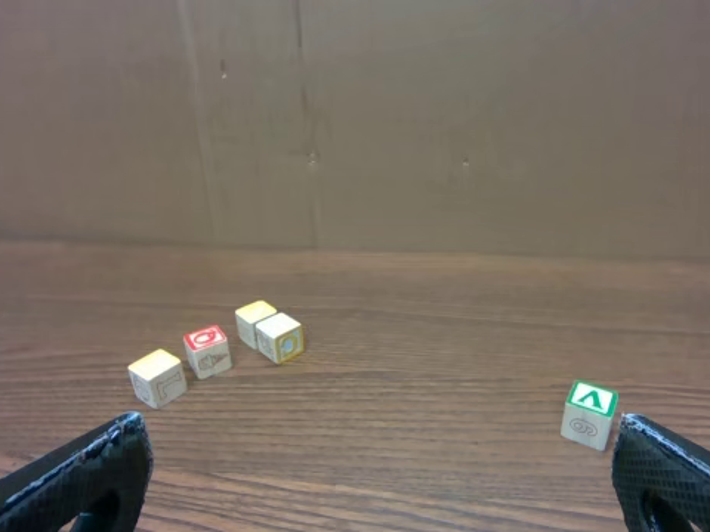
Taking the surface at column 235, row 497 as the reference, the surface at column 400, row 315 is farther away by 0.18 m.
Taking the surface at column 580, row 396 as the reference, the surface at column 598, row 213 is farther away by 0.24 m.
Taking the surface at column 650, row 503 as the reference, the surface at column 605, row 463 is farther away by 0.23 m.
The surface at column 373, row 458 lies at roughly 0.33 m from the camera.
Between the surface at column 580, row 396 and the surface at column 235, row 497, the distance is 0.24 m.
The direct distance between the surface at column 373, row 458 and the surface at column 400, row 315 works out to 0.19 m.
